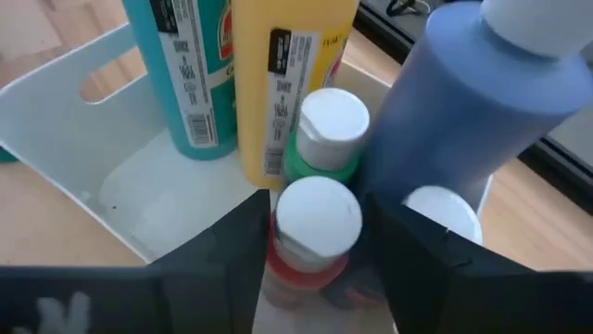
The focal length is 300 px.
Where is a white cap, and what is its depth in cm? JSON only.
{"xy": [334, 120], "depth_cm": 11.4}
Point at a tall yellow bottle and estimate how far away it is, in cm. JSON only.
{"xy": [291, 32], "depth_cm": 10.8}
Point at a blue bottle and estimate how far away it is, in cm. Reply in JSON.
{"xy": [180, 27], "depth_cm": 12.4}
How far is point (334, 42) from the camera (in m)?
0.12
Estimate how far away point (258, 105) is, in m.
0.14
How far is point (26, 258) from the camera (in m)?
0.17
